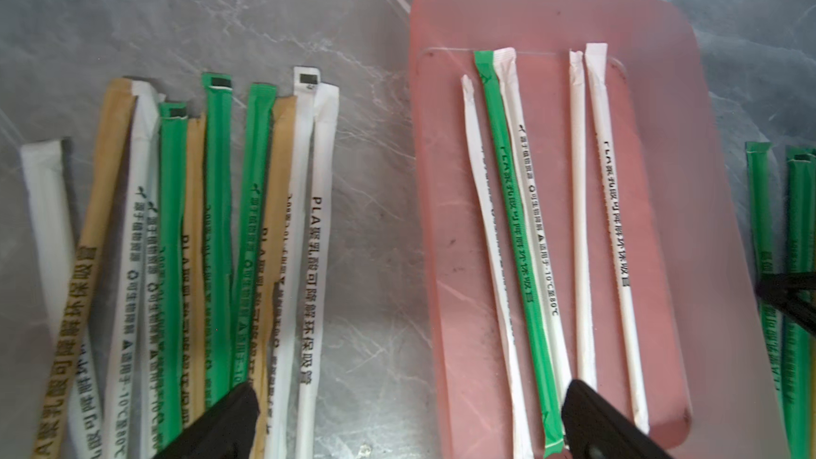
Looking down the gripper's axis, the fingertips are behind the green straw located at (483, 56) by 17 cm.
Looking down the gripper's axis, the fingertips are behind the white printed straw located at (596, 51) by 18 cm.
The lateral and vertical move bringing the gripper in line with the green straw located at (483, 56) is 5 cm to the right and 8 cm up.
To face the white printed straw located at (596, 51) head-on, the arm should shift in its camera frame up.
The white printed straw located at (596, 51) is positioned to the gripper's right.
